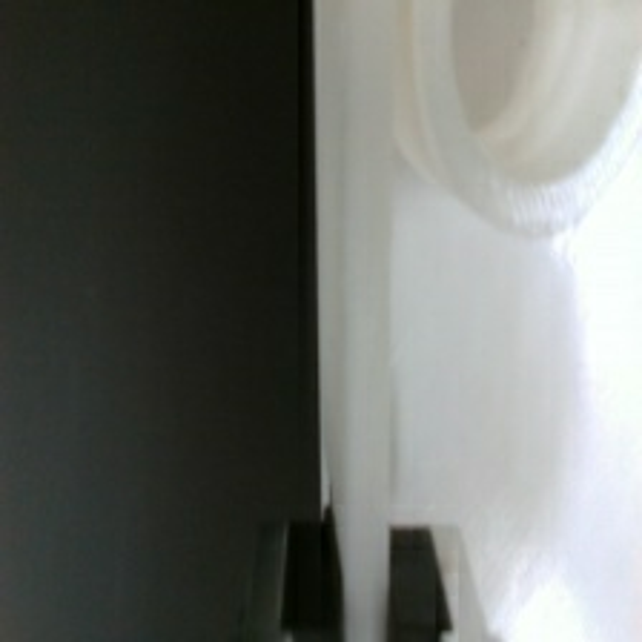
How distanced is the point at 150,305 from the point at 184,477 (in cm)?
3.3

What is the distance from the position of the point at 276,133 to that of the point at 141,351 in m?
0.055

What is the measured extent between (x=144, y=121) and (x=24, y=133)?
0.033 metres

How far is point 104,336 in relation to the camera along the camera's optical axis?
0.136m

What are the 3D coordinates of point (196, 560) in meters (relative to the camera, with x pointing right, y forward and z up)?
(-0.042, 0.148, -0.045)

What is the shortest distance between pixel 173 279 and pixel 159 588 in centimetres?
5.9

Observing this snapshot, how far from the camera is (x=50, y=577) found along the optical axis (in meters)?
0.147

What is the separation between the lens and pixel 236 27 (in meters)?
0.124

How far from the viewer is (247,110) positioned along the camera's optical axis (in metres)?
0.127

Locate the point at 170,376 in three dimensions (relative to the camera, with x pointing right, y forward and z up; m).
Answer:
(-0.047, 0.138, -0.010)

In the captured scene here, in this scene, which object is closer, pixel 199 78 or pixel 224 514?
pixel 199 78

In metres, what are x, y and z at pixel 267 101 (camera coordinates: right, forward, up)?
(-0.016, 0.127, 0.034)

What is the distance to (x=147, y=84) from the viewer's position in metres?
0.125

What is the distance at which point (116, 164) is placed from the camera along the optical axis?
0.128 metres

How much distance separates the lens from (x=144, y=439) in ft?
0.463

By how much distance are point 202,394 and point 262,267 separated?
0.096 feet

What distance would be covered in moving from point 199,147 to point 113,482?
0.066m

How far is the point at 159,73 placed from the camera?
0.410 feet

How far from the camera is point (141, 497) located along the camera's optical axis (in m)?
0.144
